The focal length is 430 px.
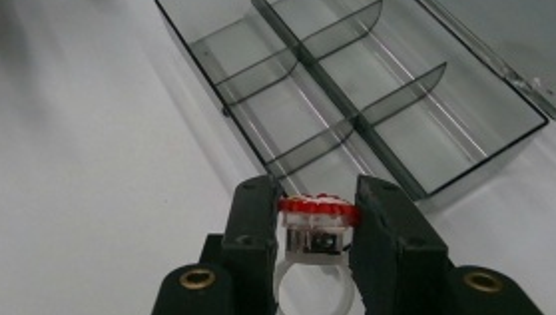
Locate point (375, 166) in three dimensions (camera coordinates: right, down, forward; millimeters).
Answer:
(54, 5, 239)

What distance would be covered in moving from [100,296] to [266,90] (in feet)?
0.50

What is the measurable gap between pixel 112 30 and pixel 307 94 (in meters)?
0.15

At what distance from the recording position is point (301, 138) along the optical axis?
0.26m

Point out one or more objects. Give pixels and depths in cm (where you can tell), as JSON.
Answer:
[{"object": "box", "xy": [347, 78], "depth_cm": 27.2}, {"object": "small ring", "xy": [309, 268]}]

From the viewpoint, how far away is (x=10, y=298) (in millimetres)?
226

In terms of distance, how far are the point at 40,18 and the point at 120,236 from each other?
0.19 m

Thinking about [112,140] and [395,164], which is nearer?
[395,164]

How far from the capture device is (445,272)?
7.1 centimetres

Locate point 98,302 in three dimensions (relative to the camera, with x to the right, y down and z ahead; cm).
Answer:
(-9.4, 7.6, 22.1)

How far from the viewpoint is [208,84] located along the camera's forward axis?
9.03 inches

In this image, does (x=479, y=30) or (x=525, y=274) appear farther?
(x=479, y=30)

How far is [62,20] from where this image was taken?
31.8cm

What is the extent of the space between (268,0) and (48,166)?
0.18 metres

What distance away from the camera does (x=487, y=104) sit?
238 mm

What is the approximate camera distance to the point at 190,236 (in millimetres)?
234

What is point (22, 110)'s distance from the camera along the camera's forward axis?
28.3cm

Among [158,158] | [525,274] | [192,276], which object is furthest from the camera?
[158,158]
